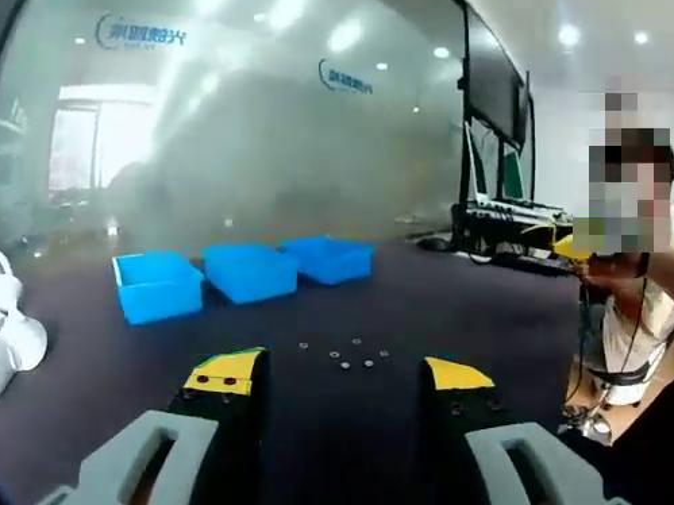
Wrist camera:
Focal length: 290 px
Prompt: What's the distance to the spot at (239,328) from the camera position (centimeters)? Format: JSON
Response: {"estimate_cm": 32.2}

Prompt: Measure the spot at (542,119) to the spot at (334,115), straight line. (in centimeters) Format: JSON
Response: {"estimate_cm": 317.5}

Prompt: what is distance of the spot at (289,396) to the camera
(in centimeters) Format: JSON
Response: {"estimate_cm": 21.4}

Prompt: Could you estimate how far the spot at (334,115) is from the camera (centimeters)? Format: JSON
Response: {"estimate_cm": 81.1}

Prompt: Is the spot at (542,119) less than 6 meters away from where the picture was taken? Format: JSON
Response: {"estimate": true}

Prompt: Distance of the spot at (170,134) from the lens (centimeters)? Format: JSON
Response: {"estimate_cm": 52.0}

